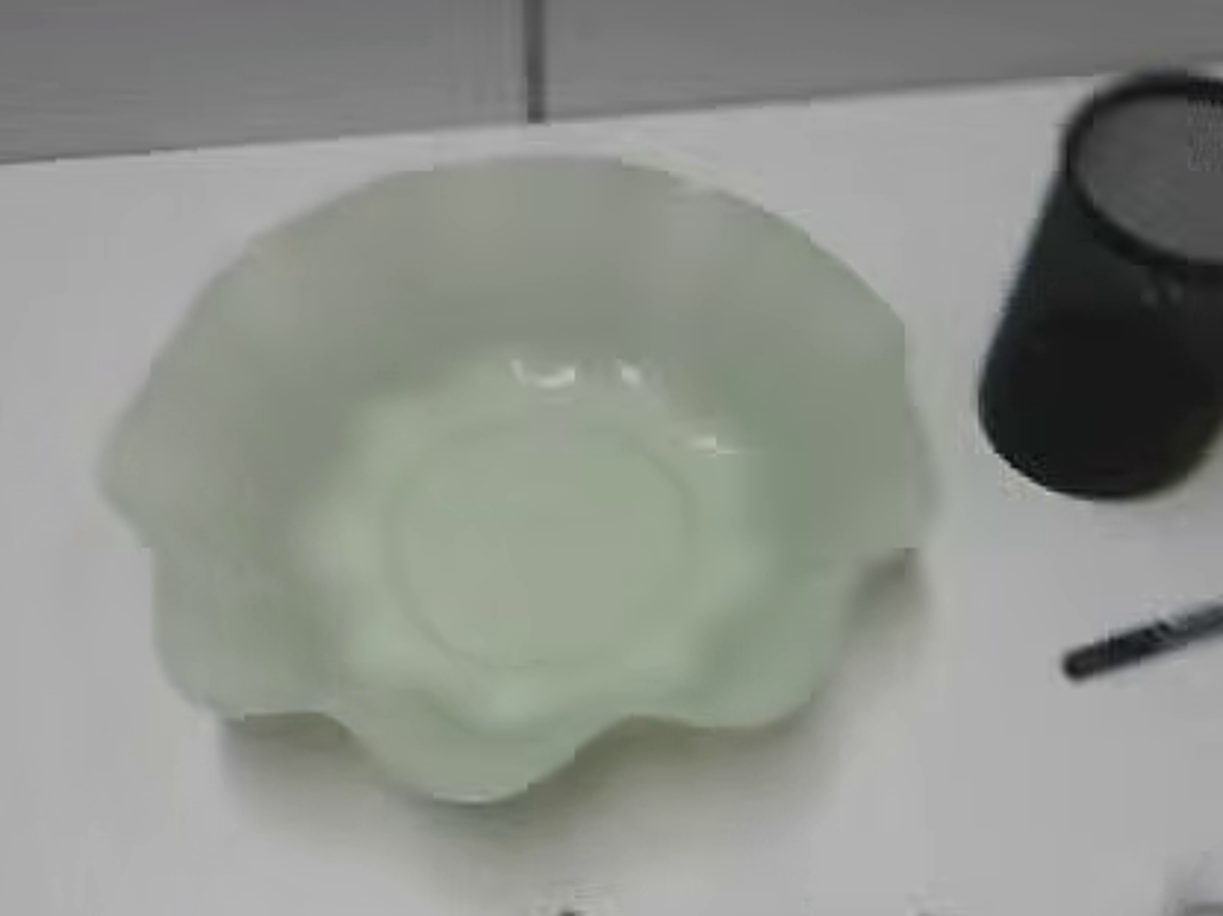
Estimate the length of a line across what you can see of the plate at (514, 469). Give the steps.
Real size ≈ 21.0 cm
Edges: (153, 572), (907, 356)
Size in pixels = √((907 - 153)² + (572 - 356)²) = 784 px
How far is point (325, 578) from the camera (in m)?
0.41
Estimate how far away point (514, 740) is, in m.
0.37
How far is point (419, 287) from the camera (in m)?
0.44
